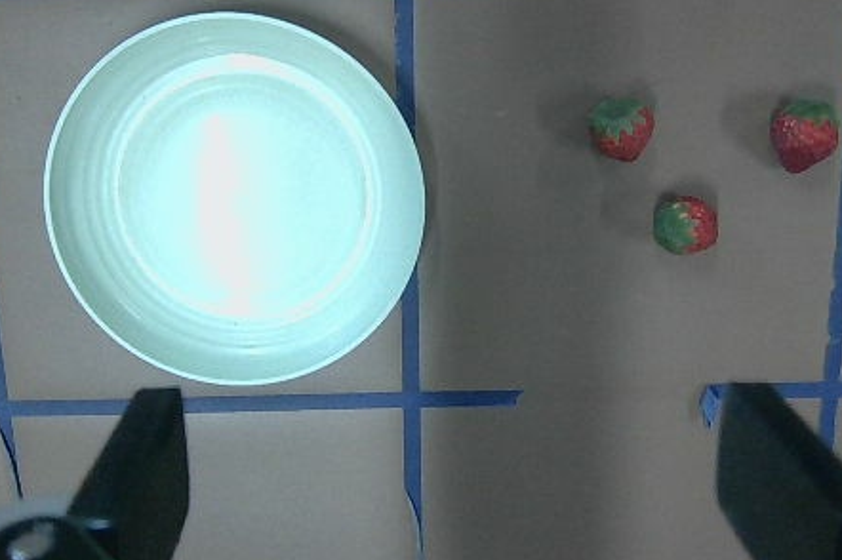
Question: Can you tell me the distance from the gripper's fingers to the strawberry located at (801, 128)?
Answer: 13.9 inches

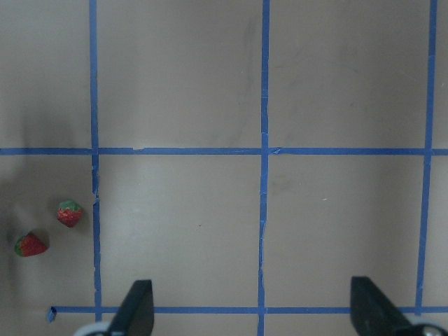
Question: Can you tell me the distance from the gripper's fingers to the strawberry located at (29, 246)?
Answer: 15.9 inches

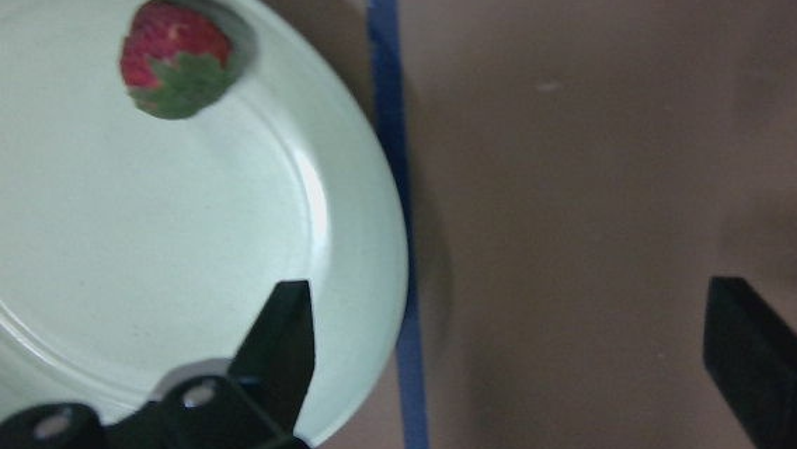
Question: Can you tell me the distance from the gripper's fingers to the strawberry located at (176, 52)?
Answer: 4.2 inches

